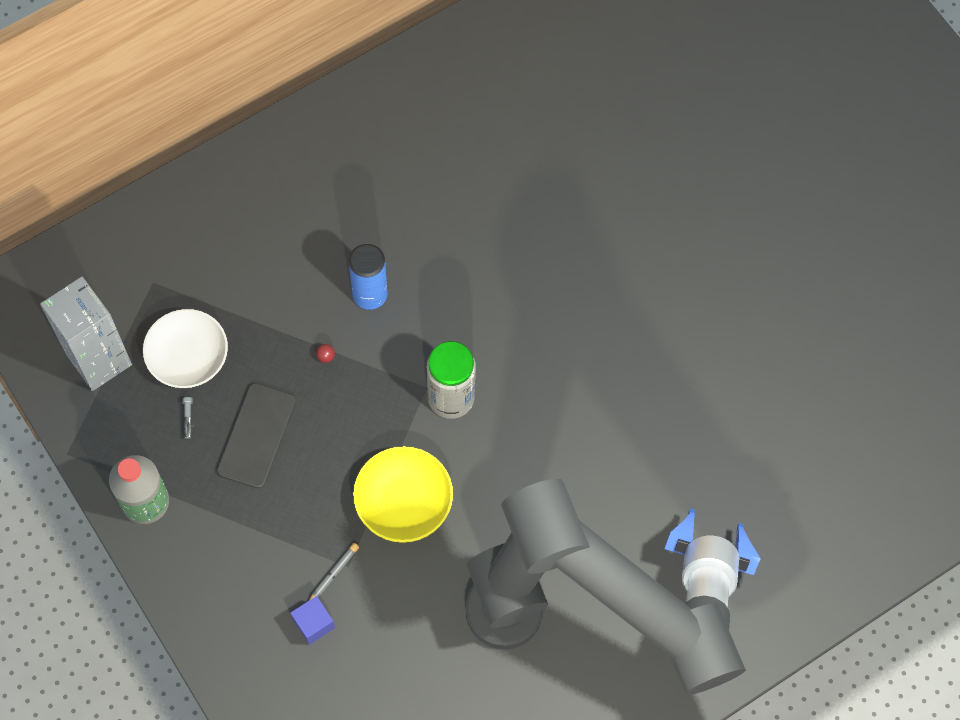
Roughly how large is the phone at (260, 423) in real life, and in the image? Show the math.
Real size ≈ 14.7 cm
Edges: (239, 481), (274, 389)
Size in pixels = √((274 − 239)² + (481 − 389)²) = 98 px
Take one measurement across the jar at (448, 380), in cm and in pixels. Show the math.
Real size ≈ 6.7 cm
Edges: (427, 380), (474, 380)
Size in pixels = 474 − 427 = 47 px
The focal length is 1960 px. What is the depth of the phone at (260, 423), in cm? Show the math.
Depth = focal length × real size ÷ size in pixels = 1960 × 14.7 ÷ 98 = 294.0 cm
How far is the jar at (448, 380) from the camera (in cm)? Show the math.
Depth = focal length × real size ÷ size in pixels = 1960 × 6.7 ÷ 47 = 279.4 cm
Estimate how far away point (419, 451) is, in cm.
284.0
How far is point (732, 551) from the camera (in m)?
2.643
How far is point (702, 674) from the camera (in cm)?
246.1
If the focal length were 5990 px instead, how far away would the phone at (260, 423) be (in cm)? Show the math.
Depth = focal length × real size ÷ size in pixels = 5990 × 14.7 ÷ 98 = 898.5 cm
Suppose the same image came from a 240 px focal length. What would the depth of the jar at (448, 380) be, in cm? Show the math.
Depth = focal length × real size ÷ size in pixels = 240 × 6.7 ÷ 47 = 34.2 cm
